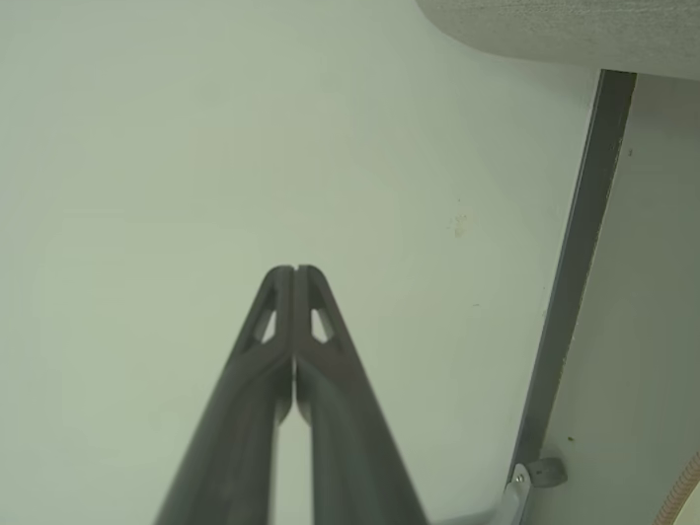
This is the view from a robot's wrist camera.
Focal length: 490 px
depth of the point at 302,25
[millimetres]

520 mm

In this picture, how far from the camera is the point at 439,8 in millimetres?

395 mm

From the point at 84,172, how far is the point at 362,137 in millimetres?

329 mm

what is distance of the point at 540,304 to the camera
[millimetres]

759 mm

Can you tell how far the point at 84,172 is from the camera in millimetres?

540 mm

